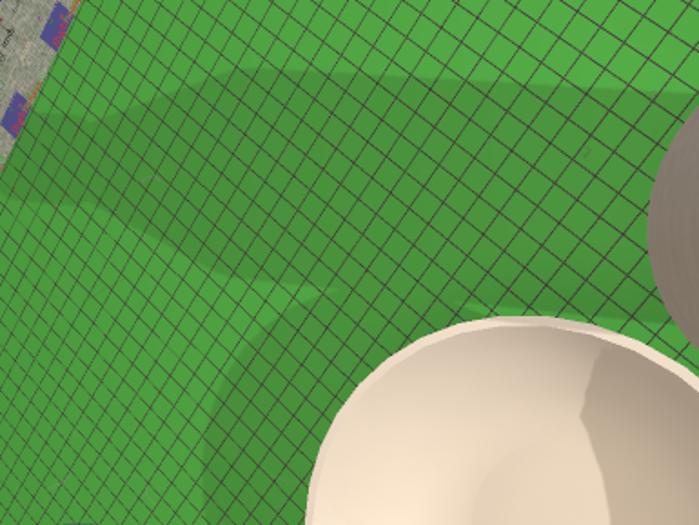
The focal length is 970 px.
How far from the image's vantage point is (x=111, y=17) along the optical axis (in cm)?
41.5

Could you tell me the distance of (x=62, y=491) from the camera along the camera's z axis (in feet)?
1.440

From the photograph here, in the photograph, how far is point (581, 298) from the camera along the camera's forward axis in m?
0.325

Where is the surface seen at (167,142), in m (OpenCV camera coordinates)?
(-0.075, -0.049, 0.403)

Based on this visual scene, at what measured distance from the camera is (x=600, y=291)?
32.2 cm

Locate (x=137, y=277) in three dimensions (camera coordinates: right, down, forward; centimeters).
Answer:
(-9.1, 0.6, 41.3)

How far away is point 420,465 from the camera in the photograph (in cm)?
34.0

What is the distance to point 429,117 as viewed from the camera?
0.349 m

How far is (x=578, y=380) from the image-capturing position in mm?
311

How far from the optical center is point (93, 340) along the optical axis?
426 millimetres

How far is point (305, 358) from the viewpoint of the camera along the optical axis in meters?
0.375
